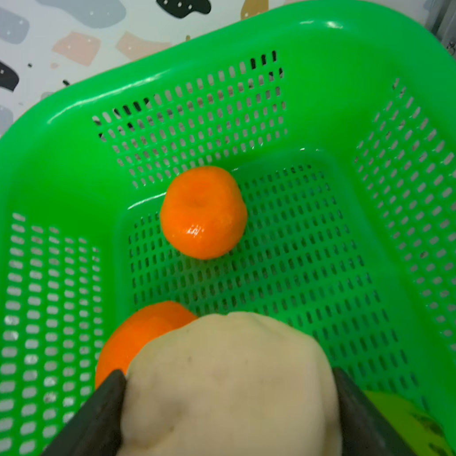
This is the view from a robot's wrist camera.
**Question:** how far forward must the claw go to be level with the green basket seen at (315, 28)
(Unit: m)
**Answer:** 0.14 m.

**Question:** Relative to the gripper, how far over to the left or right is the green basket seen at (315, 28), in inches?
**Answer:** Right: 2 in.

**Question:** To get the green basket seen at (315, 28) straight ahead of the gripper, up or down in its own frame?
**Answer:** Up.

